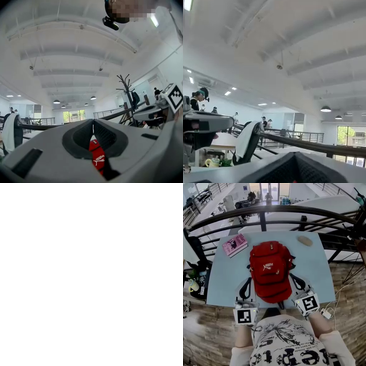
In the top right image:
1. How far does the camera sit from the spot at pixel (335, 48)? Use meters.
2.612
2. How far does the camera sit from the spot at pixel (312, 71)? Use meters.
4.100
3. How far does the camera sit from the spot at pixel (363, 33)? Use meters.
1.739
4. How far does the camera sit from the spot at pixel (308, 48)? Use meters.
2.994
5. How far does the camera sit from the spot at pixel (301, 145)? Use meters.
0.862
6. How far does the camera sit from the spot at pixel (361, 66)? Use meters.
2.705
